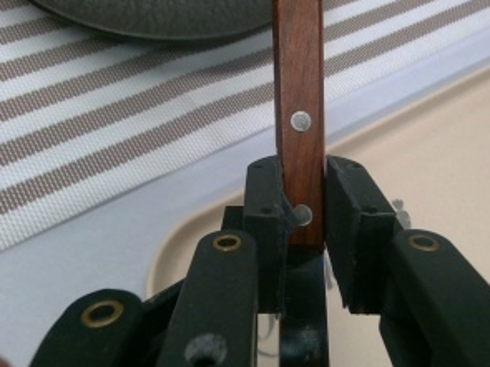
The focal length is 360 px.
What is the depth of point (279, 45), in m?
0.100
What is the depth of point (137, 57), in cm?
19.6
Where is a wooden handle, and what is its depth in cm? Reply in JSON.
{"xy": [296, 83], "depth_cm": 10.0}
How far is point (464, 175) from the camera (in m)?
0.201
